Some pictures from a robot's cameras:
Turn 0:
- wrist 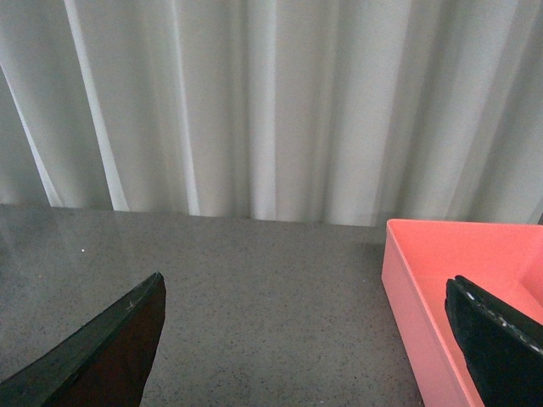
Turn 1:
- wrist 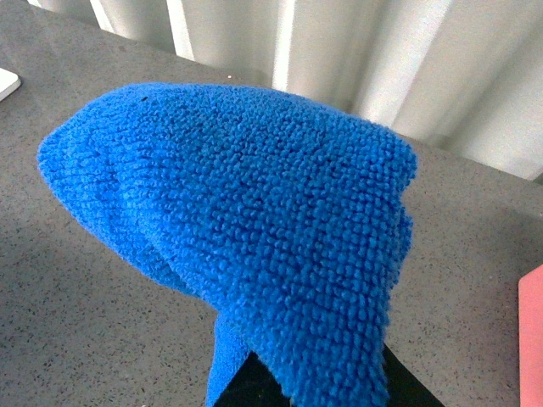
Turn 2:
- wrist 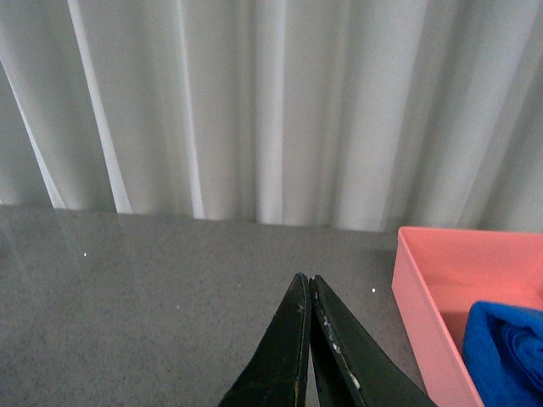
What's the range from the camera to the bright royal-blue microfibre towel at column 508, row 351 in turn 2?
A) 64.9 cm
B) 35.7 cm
B)
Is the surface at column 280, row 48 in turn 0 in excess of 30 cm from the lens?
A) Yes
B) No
A)
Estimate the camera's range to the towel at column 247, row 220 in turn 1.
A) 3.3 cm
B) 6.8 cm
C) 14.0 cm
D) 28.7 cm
B)
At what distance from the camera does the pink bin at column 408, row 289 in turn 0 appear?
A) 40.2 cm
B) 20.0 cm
A)
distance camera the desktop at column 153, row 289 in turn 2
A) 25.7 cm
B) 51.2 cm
B)
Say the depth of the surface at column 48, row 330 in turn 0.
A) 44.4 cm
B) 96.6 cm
A)
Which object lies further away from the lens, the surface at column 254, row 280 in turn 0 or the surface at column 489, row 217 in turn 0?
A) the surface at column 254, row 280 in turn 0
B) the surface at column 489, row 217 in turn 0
B)
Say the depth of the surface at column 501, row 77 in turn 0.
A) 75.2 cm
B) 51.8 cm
B)
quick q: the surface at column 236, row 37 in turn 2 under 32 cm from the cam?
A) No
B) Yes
A)
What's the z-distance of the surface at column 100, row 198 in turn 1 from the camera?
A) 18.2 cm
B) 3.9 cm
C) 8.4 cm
C)
